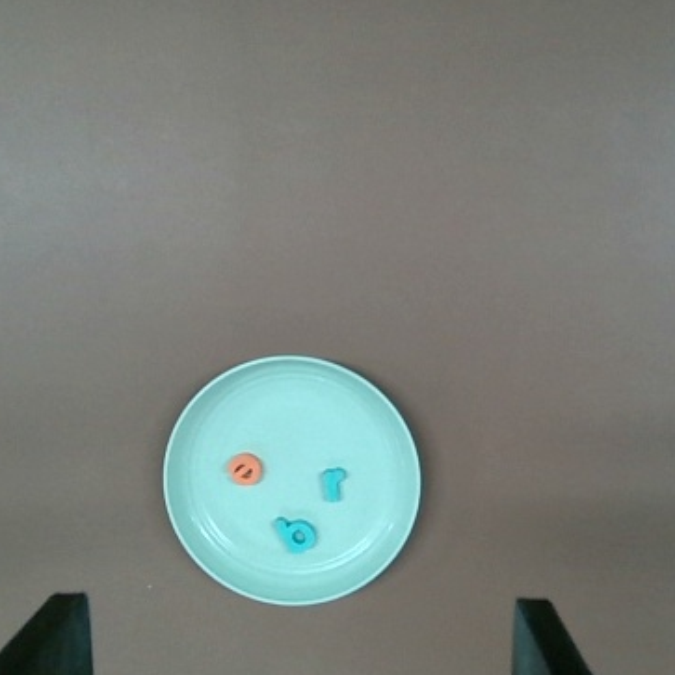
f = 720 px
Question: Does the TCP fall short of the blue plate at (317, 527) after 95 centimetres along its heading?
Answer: no

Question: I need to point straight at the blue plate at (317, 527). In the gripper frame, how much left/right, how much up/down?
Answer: left: 1.7 centimetres, then down: 12.7 centimetres

